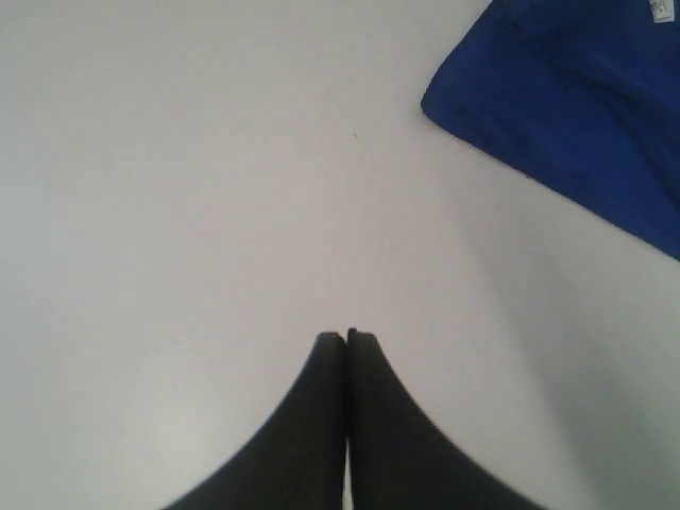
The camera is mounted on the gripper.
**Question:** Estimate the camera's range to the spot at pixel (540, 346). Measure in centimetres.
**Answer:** Approximately 35.4 centimetres

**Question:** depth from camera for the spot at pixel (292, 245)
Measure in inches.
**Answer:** Approximately 15.8 inches

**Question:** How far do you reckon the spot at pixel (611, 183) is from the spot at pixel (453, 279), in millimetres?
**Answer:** Approximately 134 millimetres

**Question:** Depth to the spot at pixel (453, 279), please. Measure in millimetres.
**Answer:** Approximately 379 millimetres

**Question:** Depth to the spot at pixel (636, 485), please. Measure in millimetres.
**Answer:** Approximately 316 millimetres

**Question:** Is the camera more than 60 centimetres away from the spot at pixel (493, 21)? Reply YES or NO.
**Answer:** NO

